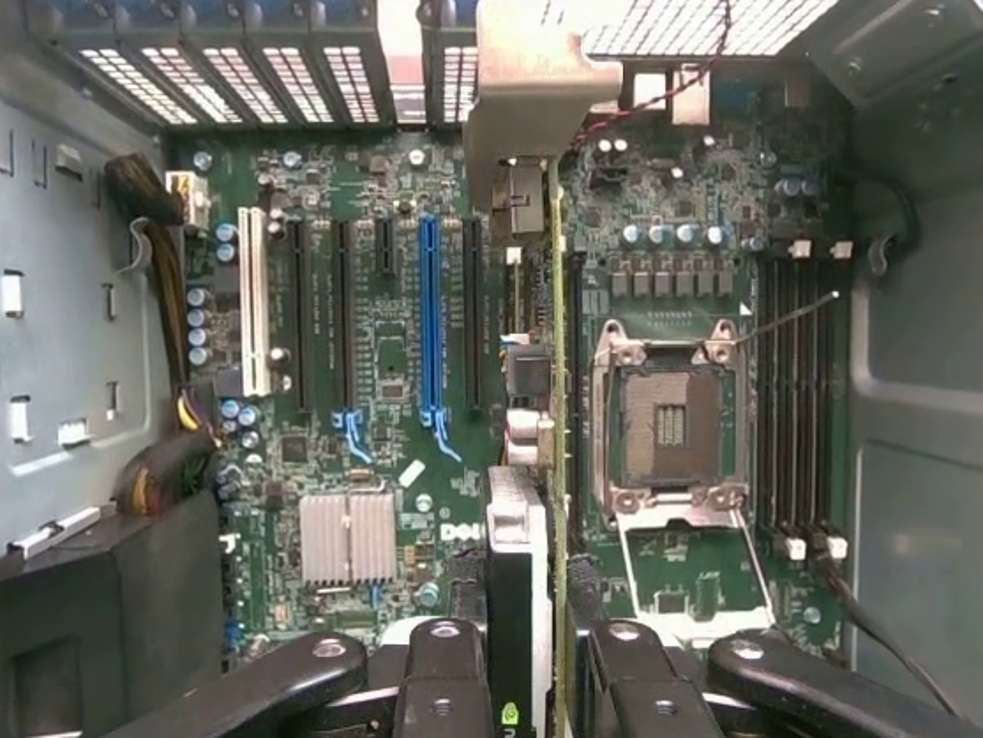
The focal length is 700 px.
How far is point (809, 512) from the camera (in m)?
0.346
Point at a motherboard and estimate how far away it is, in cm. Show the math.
Position in the image: (369, 322)
Endpoints: (208, 383), (845, 366)
Apparent size = √((845 − 208)² + (383 − 366)²) = 637 px
True size ≈ 31.1 cm
Distance from the camera = focal length × true size / apparent size = 700 × 31.1 / 637 = 34.2 cm
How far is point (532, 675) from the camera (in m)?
0.126
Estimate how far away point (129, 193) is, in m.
0.259
